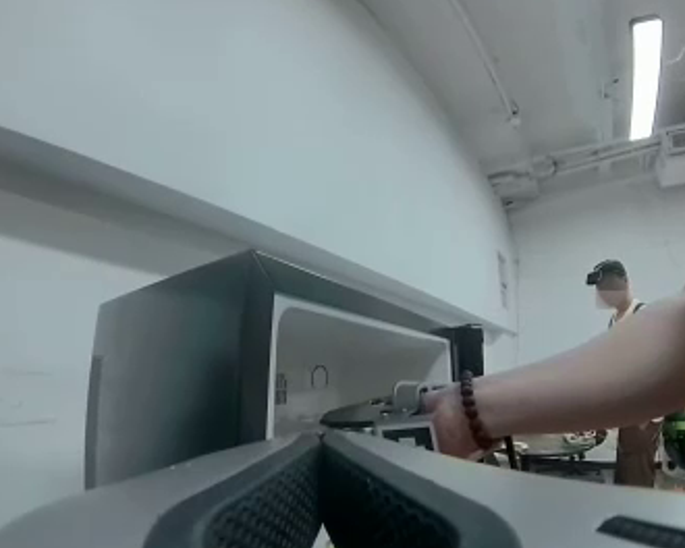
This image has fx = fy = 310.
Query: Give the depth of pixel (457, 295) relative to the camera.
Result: Roughly 174.8 cm.
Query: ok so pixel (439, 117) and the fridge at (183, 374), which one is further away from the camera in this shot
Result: Pixel (439, 117) is the more distant one.
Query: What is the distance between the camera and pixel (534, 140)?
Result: 262.4 cm from the camera.
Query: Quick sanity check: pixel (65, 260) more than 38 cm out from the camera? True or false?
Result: True
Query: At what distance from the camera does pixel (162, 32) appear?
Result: Maybe 58.1 cm.
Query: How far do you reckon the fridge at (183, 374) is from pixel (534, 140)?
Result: Straight line: 339.2 cm.
